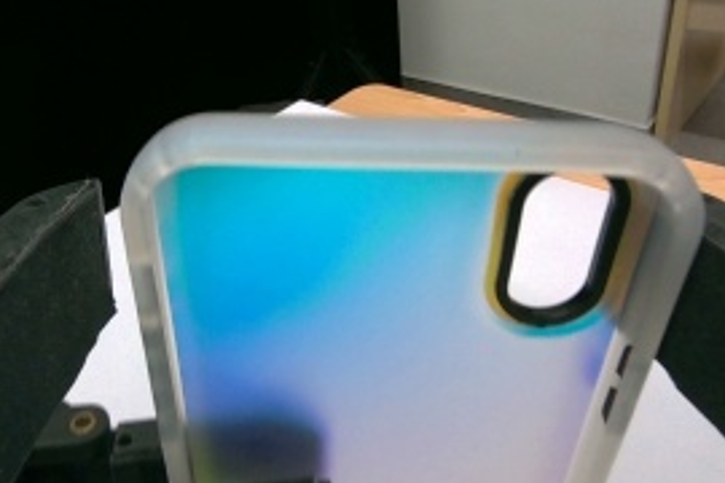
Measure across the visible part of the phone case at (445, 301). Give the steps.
Physical size: about 7.7 cm
Edge pixels: (138, 301), (675, 301)
Size in pixels = 675 - 138 = 537 px
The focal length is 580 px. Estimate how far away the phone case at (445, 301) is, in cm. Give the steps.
Distance = focal length * physical size / size in pixels = 580 * 7.7 / 537 = 8.3 cm
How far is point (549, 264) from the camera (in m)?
0.344
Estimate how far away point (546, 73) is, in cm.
152.9
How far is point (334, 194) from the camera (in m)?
0.068
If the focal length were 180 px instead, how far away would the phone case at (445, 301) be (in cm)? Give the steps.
Distance = focal length * physical size / size in pixels = 180 * 7.7 / 537 = 2.6 cm
